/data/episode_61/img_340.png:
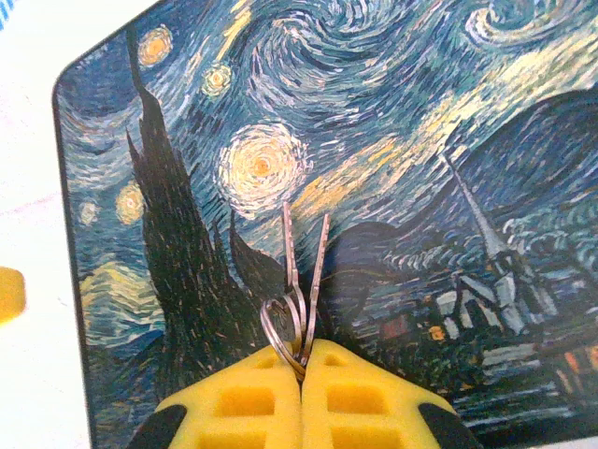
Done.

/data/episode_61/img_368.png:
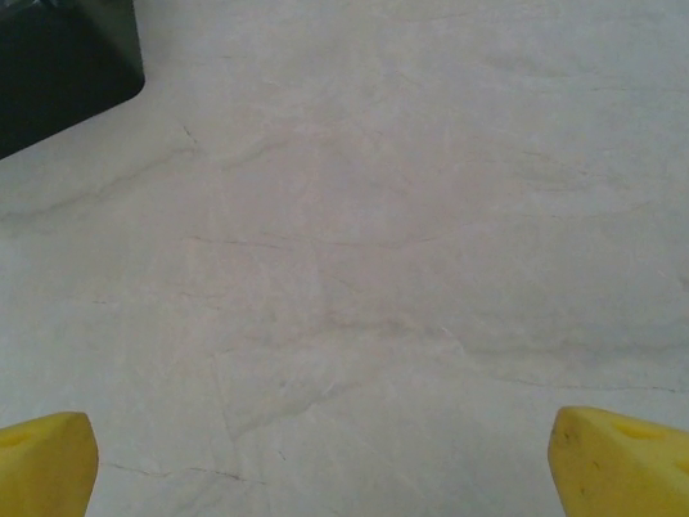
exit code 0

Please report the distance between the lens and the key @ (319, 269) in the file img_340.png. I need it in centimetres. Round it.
Depth: 10 cm.
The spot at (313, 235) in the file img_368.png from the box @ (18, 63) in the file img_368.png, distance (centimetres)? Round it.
Somewhere around 20 cm.
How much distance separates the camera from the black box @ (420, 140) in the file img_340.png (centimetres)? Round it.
Approximately 10 cm.
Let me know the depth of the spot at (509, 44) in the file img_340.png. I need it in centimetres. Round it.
10 cm, roughly.
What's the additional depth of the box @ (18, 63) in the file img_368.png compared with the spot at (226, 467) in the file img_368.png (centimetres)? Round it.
Just about 5 cm.
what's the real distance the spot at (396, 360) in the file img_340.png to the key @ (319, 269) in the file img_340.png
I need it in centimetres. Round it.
Around 3 cm, point to point.
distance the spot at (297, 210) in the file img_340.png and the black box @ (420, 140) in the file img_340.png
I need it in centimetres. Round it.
Roughly 4 cm.
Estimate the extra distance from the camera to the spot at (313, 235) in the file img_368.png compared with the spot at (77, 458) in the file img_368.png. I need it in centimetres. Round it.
The spot at (313, 235) in the file img_368.png is 17 cm farther back.
